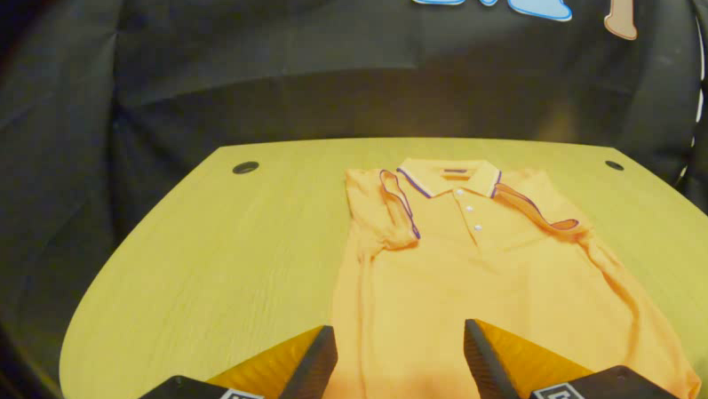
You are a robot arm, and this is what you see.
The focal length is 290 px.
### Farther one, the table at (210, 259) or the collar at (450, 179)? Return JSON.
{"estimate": "collar"}

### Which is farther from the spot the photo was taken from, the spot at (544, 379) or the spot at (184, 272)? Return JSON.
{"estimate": "spot at (184, 272)"}

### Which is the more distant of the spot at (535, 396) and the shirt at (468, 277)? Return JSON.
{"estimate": "shirt at (468, 277)"}

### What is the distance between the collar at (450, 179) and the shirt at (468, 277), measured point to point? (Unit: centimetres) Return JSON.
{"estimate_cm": 22.7}

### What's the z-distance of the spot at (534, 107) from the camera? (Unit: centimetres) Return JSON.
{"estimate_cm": 56.5}

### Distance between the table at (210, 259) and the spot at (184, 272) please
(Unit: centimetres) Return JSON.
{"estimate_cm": 4.2}

